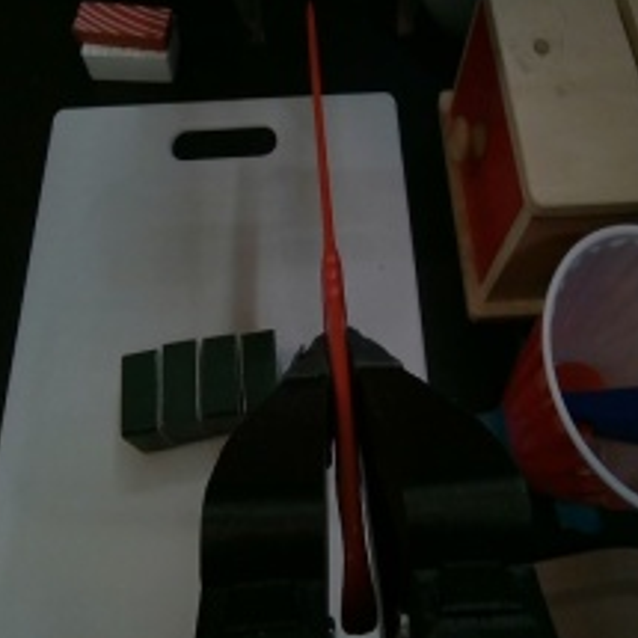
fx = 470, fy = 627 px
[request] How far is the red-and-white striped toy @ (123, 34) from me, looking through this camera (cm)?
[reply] The camera is 36.5 cm from the red-and-white striped toy @ (123, 34).
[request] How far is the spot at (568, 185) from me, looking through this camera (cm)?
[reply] The camera is 23.1 cm from the spot at (568, 185).
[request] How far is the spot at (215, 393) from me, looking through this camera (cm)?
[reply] The camera is 26.8 cm from the spot at (215, 393).
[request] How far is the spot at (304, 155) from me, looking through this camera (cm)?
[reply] The camera is 37.0 cm from the spot at (304, 155).
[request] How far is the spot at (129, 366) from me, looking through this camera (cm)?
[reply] The camera is 27.3 cm from the spot at (129, 366).
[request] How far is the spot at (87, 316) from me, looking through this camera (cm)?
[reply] The camera is 32.4 cm from the spot at (87, 316).
